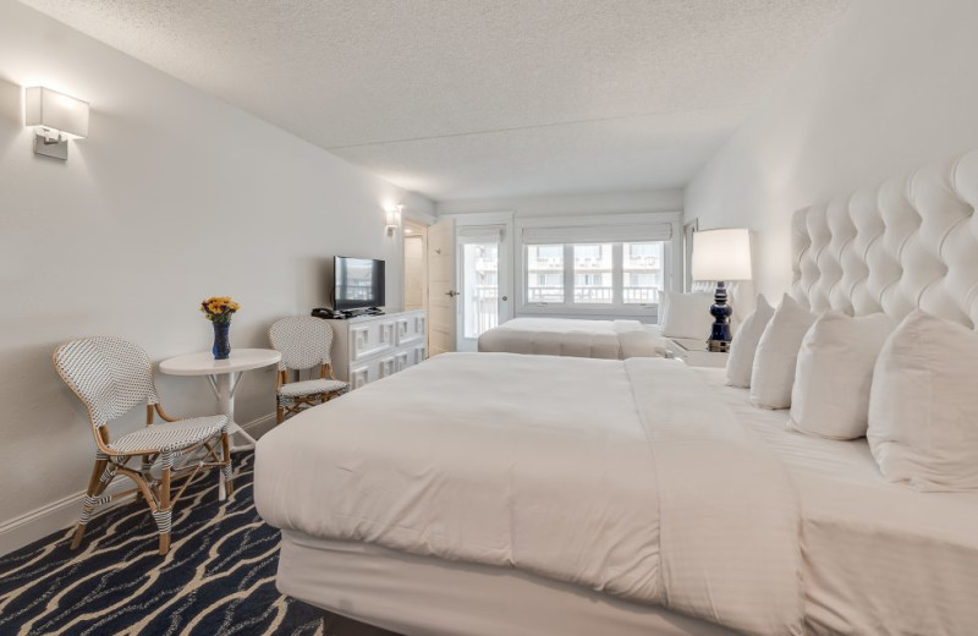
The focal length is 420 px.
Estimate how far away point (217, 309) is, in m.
2.572
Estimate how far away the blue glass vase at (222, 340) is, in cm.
260.7
